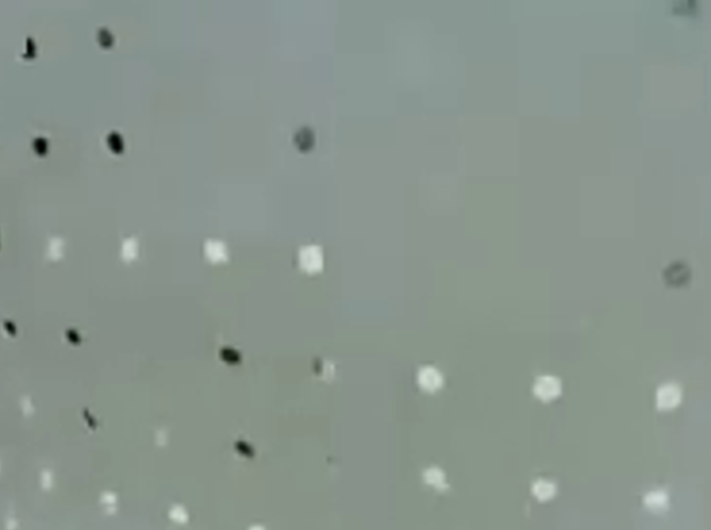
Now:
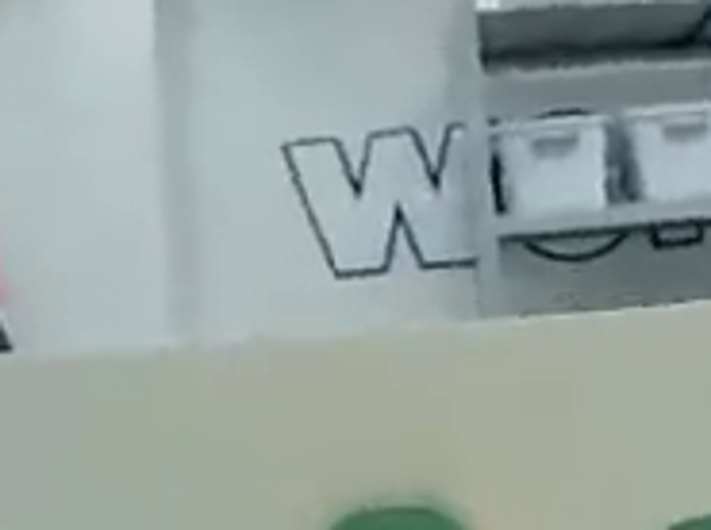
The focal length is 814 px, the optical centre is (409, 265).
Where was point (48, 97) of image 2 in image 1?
out of view
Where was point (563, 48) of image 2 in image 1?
out of view
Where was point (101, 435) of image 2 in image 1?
out of view
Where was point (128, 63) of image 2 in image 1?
out of view
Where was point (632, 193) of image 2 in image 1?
out of view
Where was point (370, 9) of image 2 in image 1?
out of view
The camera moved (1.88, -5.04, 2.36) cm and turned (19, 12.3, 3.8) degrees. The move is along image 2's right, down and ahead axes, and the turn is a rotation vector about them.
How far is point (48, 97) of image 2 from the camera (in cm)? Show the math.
Match in image 1: out of view, so can't triangulate
Depth by eye ≈ 239.2 cm
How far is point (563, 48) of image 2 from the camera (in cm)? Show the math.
Match in image 1: out of view, so can't triangulate
Depth by eye ≈ 230.0 cm
